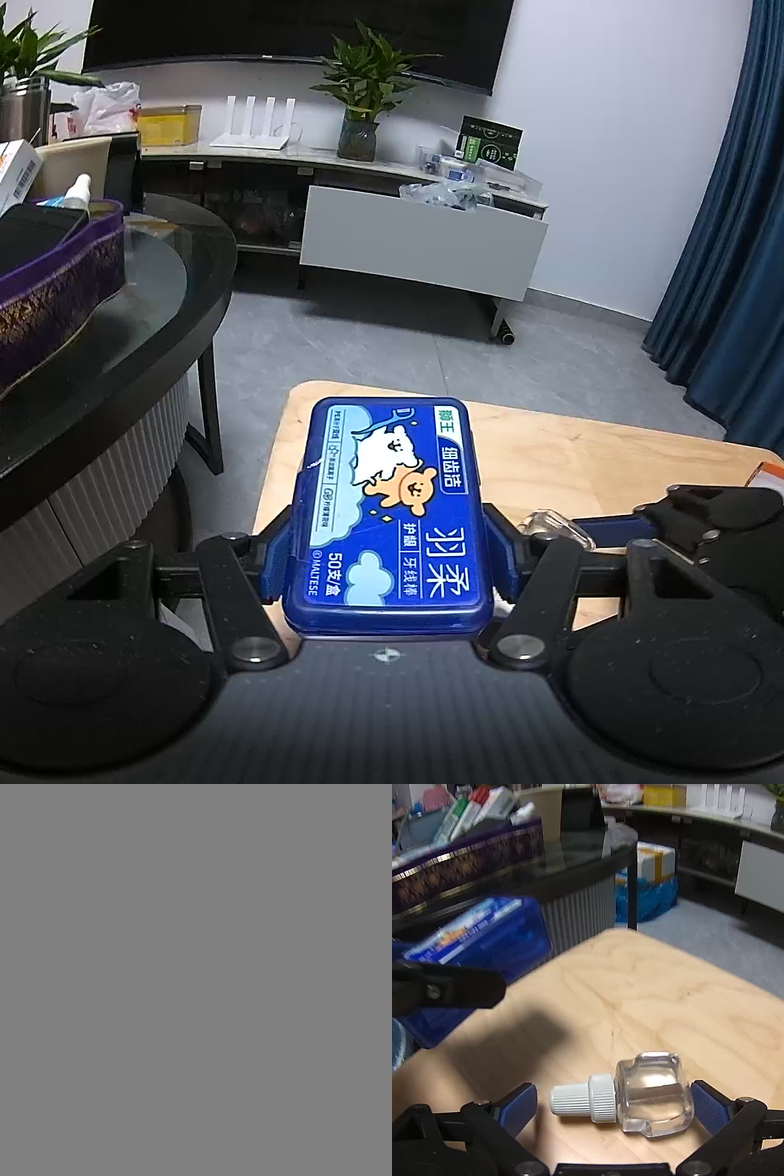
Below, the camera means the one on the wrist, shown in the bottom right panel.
What's the spatial distance between the wooden table at x=688, y=998 and the surface at x=413, y=1023?
A) 19.9 cm
B) 8.4 cm
C) 12.9 cm
Answer:
A)
Tell me the distance between the surface at x=456, y=851 and the surface at x=420, y=1155.
A) 77.6 cm
B) 32.5 cm
C) 120.0 cm
D) 50.2 cm
Answer:
B)
I need to know: is the white ribbed cap at x=601, y=1099 over 30 cm from the camera?
A) No
B) Yes
Answer:
A)
Give the depth of the wooden table at x=688, y=998 relative to the camera.
A) 47.7 cm
B) 22.7 cm
C) 100.5 cm
D) 211.6 cm
Answer:
B)
